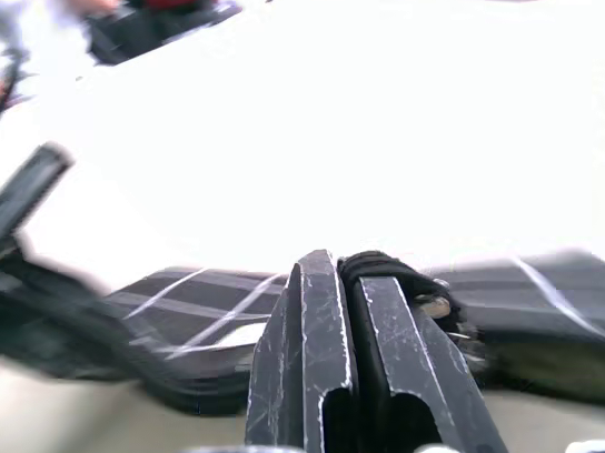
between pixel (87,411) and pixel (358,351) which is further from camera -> Pixel (87,411) lies farther out.
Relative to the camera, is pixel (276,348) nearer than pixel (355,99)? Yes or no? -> Yes
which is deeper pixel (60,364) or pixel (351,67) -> Pixel (351,67), I'd say.
